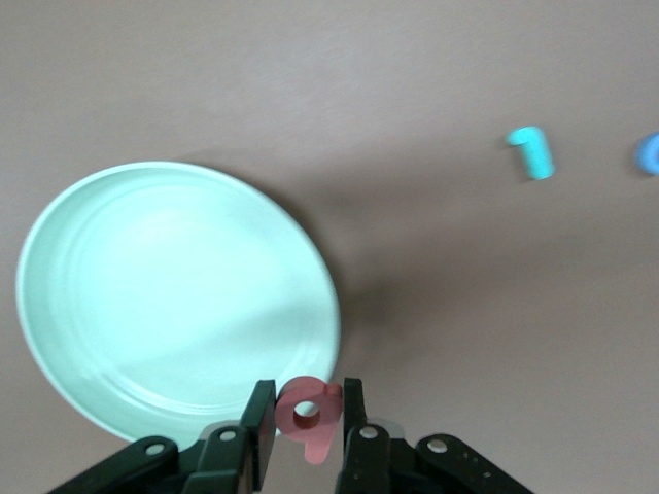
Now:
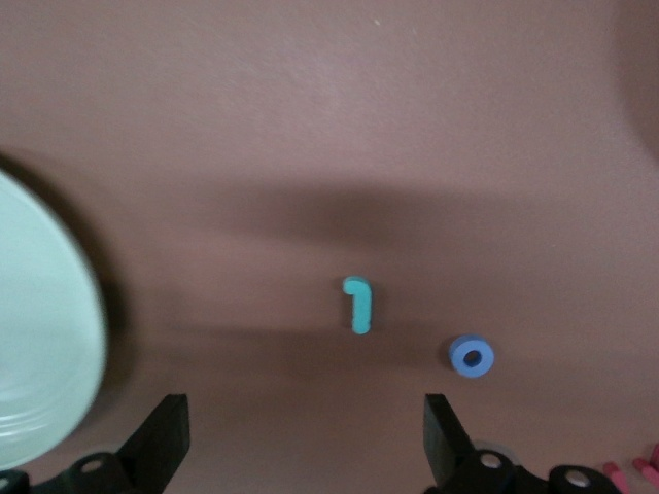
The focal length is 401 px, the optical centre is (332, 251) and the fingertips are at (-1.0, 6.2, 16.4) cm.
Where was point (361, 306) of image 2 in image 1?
[538, 150]
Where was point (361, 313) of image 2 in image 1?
[540, 157]
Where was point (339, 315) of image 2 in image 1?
[514, 172]
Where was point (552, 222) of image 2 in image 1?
out of view
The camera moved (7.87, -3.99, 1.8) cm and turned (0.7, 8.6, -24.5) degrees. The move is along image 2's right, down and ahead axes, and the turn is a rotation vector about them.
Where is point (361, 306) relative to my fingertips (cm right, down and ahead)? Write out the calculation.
In image 1: (538, 150)
Lens distortion: small
With the camera's turn undone = (538, 150) rotated by (-0.7, -8.6, 24.5) degrees = (488, 237)
Parallax in x = 488 - 361 = 127 px
Pixels from centre = 488 - 332 = 156 px
Depth = (focal length * move right - pixels from centre * move ahead) / parallax = (401 * 7.87 - 156 * 1.8) / 127 = (3155.87 - 280.8) / 127 = 2875.07 / 127 = 22.6 cm
Right of the camera = (x - centre x) * depth / focal length = (361 - 332) * 22.6 / 401 = 1.6 cm
Down from the camera = (y - centre y) * depth / focal length = (306 - 251) * 22.6 / 401 = 3.1 cm
Offset = (right, down, depth) - fingertips = (1.6, 3.1, 22.6) - (-1.0, 6.2, 16.4) = (2.6, -3.1, 6.2) cm
Would closing now pinch that exact spot? no
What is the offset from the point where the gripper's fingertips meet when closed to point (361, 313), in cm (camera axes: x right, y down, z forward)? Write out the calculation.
In image 1: (540, 157)
Lens distortion: small
With the camera's turn undone = (540, 157) rotated by (-0.7, -8.6, 24.5) degrees = (487, 244)
Parallax in x = 487 - 361 = 126 px
Pixels from centre = 487 - 332 = 155 px
Depth = (focal length * move right - pixels from centre * move ahead) / parallax = (401 * 7.87 - 155 * 1.8) / 126 = (3155.87 - 279) / 126 = 2876.87 / 126 = 22.8 cm
Right of the camera = (x - centre x) * depth / focal length = (361 - 332) * 22.8 / 401 = 1.6 cm
Down from the camera = (y - centre y) * depth / focal length = (313 - 251) * 22.8 / 401 = 3.5 cm
Offset = (right, down, depth) - fingertips = (1.6, 3.5, 22.8) - (-1.0, 6.2, 16.4) = (2.6, -2.7, 6.4) cm
Would closing now pinch that exact spot? no
